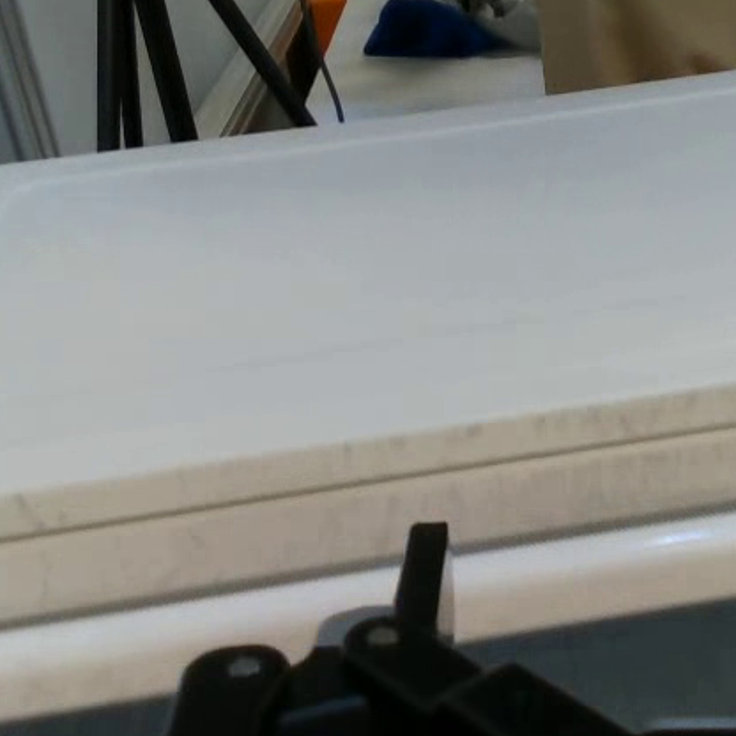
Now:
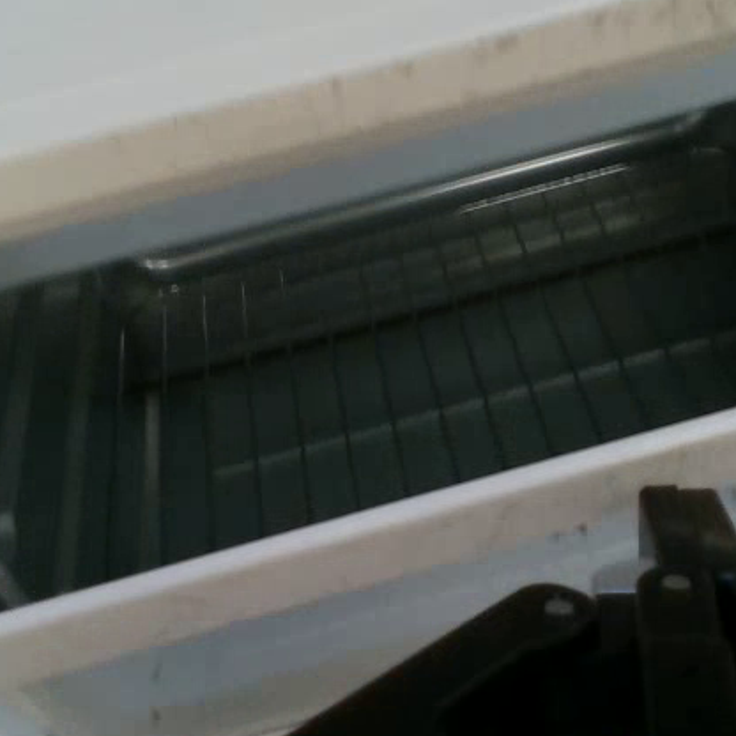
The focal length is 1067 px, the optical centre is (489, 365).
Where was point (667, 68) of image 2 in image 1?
[591, 456]
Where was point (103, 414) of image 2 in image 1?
hidden
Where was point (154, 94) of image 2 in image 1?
[215, 441]
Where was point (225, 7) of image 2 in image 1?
[275, 373]
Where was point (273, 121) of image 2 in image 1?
[298, 470]
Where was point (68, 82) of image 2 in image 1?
[152, 422]
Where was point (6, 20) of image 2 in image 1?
[110, 359]
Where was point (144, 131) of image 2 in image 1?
[203, 470]
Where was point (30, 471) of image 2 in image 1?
hidden
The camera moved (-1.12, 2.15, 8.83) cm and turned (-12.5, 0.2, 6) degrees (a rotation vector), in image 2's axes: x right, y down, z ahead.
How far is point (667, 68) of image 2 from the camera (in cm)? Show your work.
Match in image 1: (591, 456)
Lens distortion: small
With the camera's turn undone = (591, 456) rotated by (12.5, -0.2, -6) degrees = (585, 211)
Shift in y = 211 - 68 = 143 px
Pixels from centre = 211 - 365 = -154 px
Depth = (focal length * move down - pixels from centre * move ahead) / shift = (1067 * 2.15 - (-154) * 8.83) / 143 = (2294.05 - (-1359.82)) / 143 = 3653.87 / 143 = 25.6 cm
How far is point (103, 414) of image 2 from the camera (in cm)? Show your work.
Match in image 1: hidden, so can't triangulate
Depth by eye: about 56.4 cm
